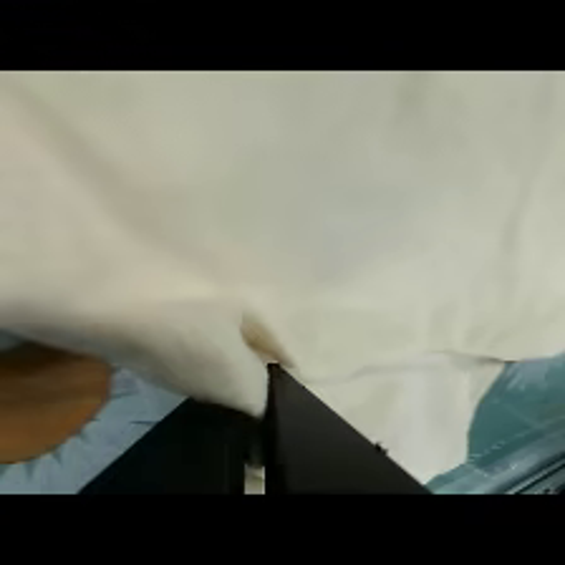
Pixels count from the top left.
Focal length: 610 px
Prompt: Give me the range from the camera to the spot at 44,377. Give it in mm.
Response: ~148 millimetres

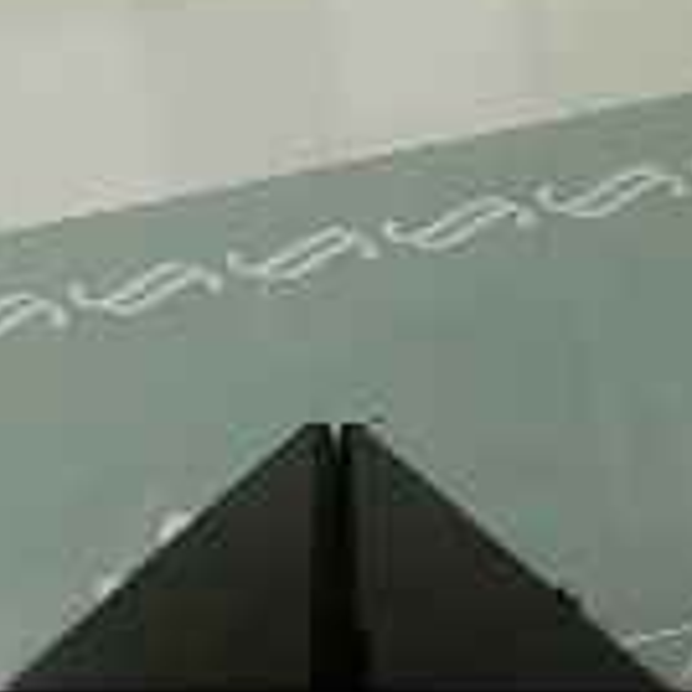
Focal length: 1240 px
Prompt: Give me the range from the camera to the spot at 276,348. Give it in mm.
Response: ~287 millimetres

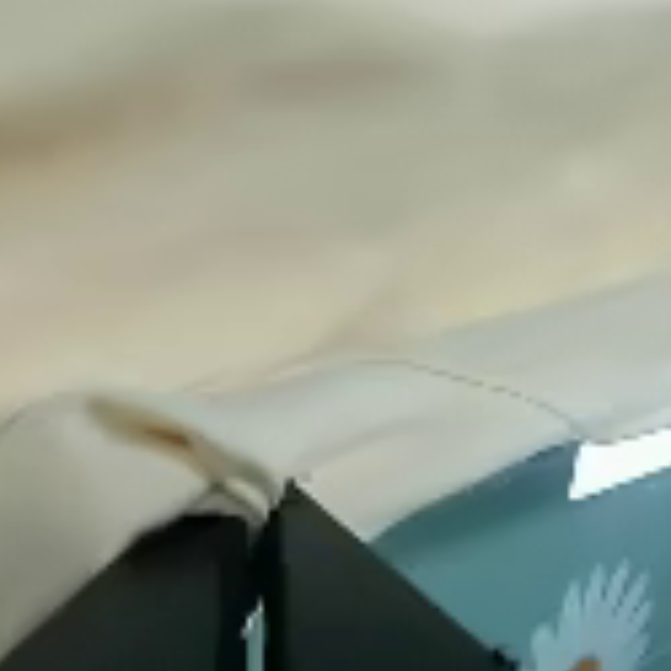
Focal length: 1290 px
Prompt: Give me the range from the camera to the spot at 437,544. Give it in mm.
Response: ~412 millimetres

